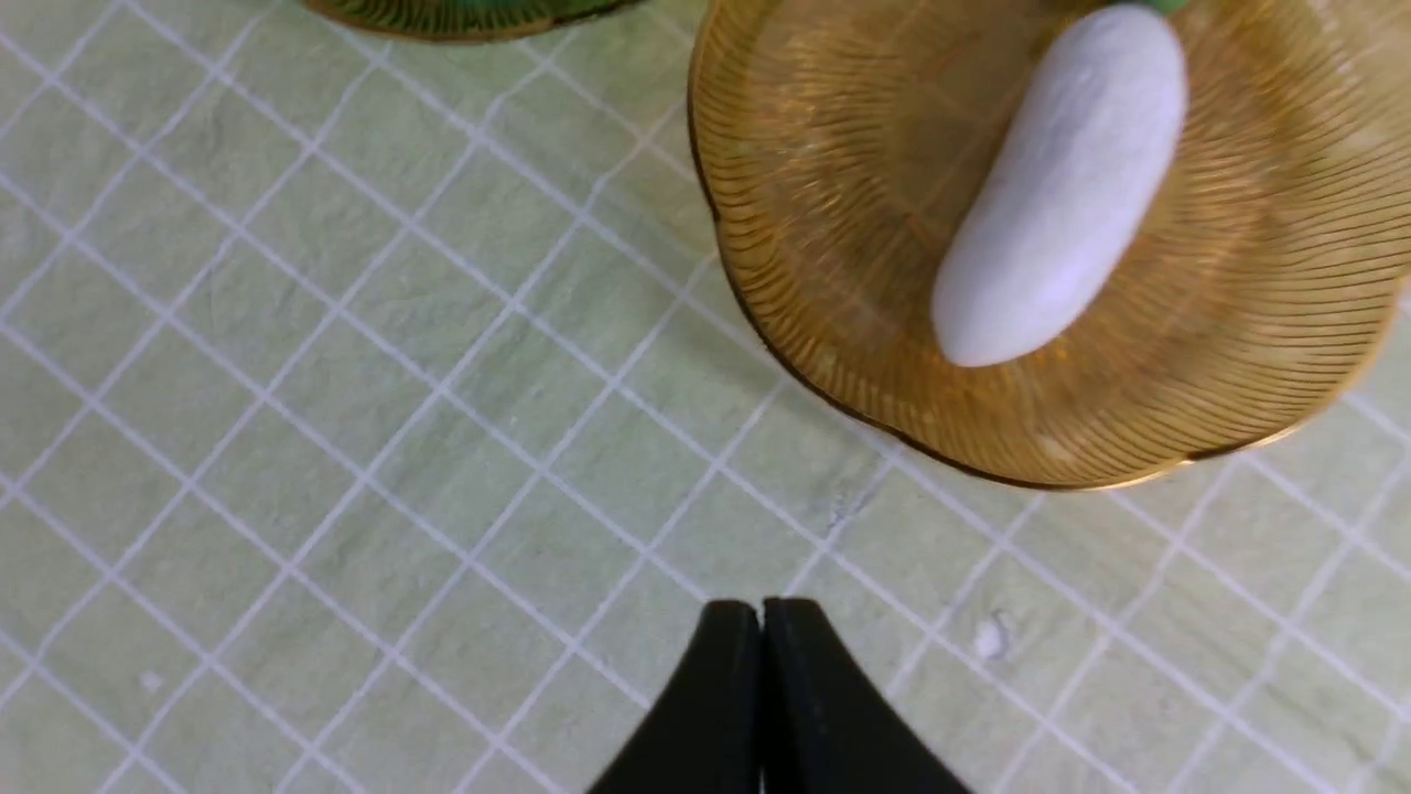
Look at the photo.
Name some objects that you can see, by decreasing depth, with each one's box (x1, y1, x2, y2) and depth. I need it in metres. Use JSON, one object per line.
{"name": "amber glass bowl", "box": [690, 0, 1411, 490], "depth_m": 0.366}
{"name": "white toy eggplant", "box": [933, 4, 1188, 367], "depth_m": 0.312}

